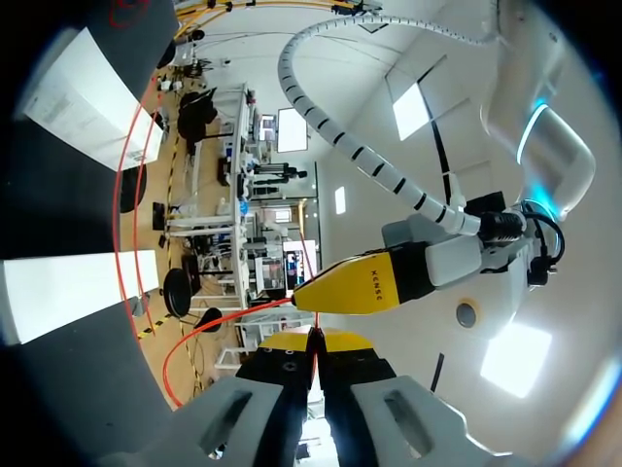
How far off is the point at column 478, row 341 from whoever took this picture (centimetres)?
~119.0 cm
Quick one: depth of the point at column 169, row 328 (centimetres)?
~138.1 cm
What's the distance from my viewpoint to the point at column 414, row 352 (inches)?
~82.7 in
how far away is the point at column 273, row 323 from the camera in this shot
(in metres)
~4.081 m
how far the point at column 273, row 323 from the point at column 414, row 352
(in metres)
~2.960 m
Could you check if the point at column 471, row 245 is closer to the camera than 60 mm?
no
